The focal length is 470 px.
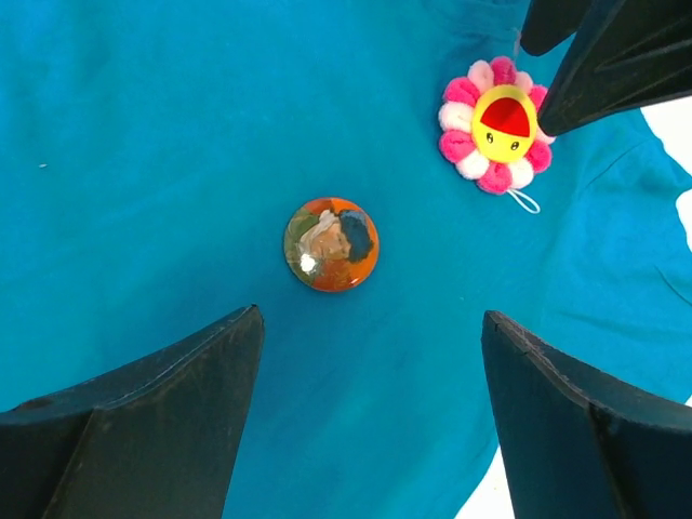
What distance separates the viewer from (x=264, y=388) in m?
0.20

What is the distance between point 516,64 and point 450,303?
0.476 ft

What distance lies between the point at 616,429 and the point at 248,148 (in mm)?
187

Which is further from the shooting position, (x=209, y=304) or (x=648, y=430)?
(x=209, y=304)

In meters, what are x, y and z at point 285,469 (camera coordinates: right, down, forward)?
(-0.025, 0.090, 0.200)

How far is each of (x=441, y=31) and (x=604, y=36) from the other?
11.4 cm

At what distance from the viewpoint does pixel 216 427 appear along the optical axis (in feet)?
0.38

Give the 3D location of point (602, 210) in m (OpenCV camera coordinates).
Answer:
(0.157, -0.030, 0.273)

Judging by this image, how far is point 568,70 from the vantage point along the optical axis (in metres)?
0.17

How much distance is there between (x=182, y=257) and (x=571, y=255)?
209 mm

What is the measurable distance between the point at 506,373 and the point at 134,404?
0.08 meters

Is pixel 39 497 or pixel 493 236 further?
pixel 493 236

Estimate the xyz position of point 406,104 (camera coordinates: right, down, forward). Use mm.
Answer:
(31, -80, 240)

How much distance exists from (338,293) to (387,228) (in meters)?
0.04

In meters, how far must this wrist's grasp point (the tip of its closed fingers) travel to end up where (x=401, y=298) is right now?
0.08

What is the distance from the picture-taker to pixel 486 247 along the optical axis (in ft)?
0.80

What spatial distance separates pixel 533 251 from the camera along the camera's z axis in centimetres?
25.4

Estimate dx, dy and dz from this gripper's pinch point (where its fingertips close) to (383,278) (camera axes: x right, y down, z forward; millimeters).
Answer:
(10, -10, 75)

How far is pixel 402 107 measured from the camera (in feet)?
0.78

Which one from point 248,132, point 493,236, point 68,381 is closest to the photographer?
point 68,381

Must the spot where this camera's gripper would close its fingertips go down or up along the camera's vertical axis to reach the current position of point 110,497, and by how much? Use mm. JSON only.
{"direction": "down", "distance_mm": 18}

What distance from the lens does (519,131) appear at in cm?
23.9

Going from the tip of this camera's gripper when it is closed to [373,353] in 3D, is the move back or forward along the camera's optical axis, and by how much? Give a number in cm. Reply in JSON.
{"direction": "forward", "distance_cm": 6.9}

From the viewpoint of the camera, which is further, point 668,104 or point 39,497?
point 668,104

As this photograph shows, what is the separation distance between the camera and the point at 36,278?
181mm

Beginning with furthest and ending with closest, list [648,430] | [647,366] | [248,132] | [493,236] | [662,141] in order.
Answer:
1. [662,141]
2. [647,366]
3. [493,236]
4. [248,132]
5. [648,430]

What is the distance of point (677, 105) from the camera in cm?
31.2
